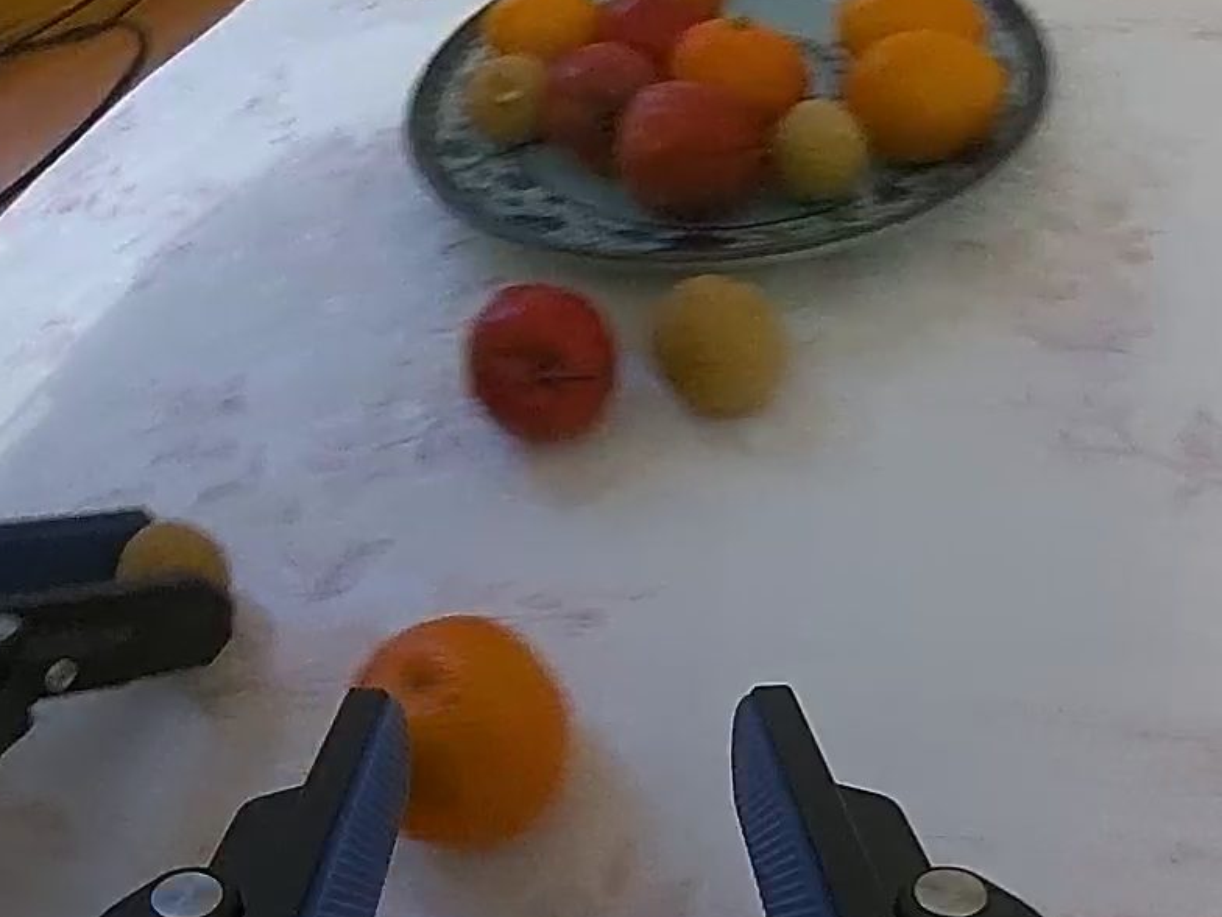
Check this for me: is the red apple at column 543, row 351 narrower than 6 cm? (yes/no)
Answer:
yes
If the orange at column 474, row 688 marks the destination, how far should the red apple at column 543, row 351 travel left/right, up/down and forward/back as the camera sees it?
Answer:
left 0.8 cm; down 5.3 cm; back 4.6 cm
